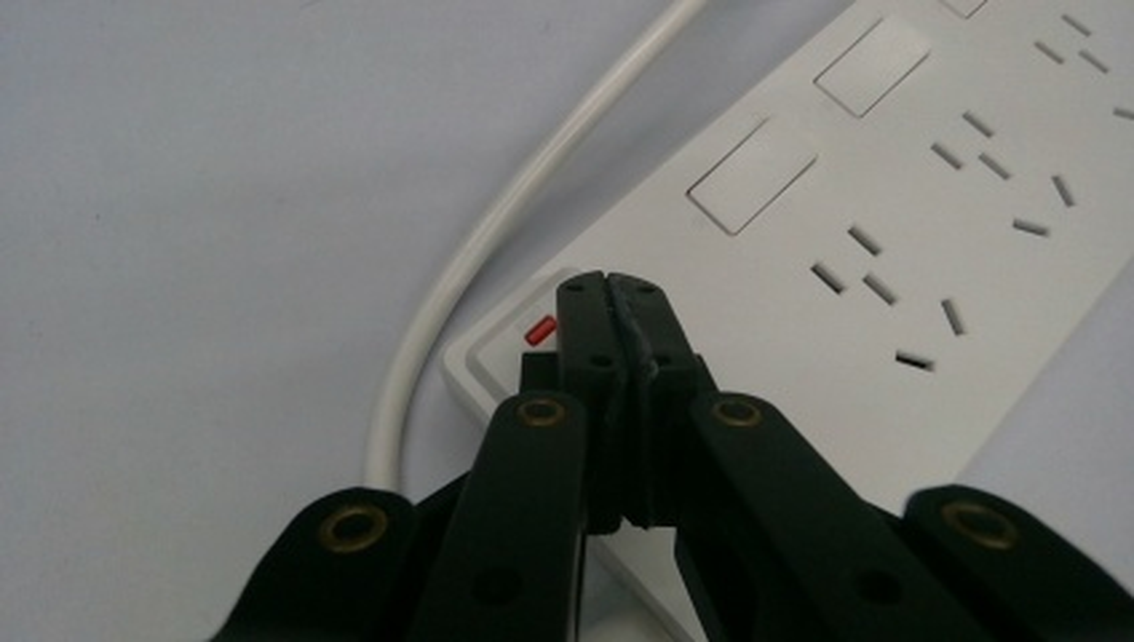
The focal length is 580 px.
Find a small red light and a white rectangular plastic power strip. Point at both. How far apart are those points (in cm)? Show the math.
Small red light: at (544, 327), depth: about 10.8 cm
White rectangular plastic power strip: at (881, 234), depth: about 12.1 cm
Difference in the image plane: about 7.3 cm
Depth difference = 12.1 - 10.8 = 1.3 cm
Distance = sqrt(difference in the image plane^2 + depth difference^2) = sqrt(7.3^2 + 1.3^2) = 7.4 cm
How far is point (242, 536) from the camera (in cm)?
12.0
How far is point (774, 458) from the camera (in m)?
0.065
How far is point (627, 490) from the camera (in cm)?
8.3
